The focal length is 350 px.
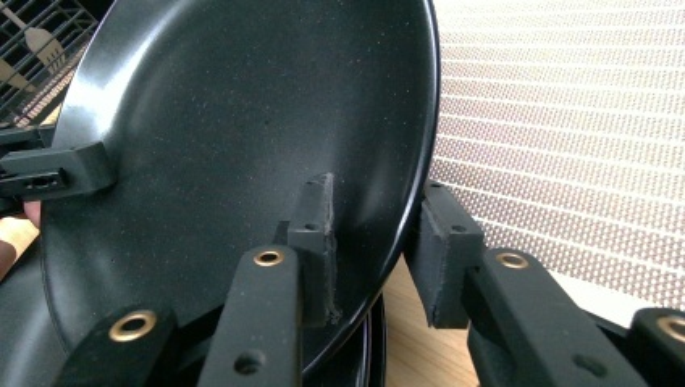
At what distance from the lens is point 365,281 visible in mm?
85

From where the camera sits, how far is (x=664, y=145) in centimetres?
13.1

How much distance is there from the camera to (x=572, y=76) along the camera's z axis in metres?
0.16

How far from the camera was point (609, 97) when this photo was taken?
14.8 cm

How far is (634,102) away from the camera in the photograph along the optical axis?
5.64 inches

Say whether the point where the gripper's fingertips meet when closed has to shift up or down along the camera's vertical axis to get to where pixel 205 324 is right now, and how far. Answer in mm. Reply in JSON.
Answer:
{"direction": "down", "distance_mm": 18}

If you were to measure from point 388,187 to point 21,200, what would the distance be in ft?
0.61

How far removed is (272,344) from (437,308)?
40mm

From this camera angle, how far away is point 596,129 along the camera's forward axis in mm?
143

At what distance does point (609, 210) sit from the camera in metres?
0.13

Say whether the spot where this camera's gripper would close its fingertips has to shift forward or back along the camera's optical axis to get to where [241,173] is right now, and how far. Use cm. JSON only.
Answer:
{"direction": "forward", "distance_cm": 3.6}

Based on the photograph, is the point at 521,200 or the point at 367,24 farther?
the point at 521,200

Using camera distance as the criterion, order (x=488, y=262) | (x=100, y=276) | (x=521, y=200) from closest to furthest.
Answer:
(x=488, y=262), (x=521, y=200), (x=100, y=276)

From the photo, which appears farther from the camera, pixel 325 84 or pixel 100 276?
pixel 100 276

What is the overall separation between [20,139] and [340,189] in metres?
0.21

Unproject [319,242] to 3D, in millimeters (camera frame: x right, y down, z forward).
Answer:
(-5, 10, 72)

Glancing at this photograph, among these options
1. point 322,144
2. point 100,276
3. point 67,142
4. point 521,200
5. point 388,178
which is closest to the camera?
point 388,178

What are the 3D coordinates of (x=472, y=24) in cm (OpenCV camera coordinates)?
(7.6, -9.8, 20.1)

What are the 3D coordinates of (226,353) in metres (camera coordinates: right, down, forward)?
(-0.016, 0.022, 0.049)

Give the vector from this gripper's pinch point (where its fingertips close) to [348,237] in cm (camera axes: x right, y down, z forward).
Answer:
(-0.7, 0.6, -1.6)

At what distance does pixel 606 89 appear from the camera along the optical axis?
151 millimetres

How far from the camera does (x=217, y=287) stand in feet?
0.42

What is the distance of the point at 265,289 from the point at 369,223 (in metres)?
0.04

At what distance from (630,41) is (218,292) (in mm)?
206

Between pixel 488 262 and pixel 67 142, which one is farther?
pixel 67 142

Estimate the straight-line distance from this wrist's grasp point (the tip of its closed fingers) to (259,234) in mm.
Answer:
42

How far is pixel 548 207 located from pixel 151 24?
0.22 m
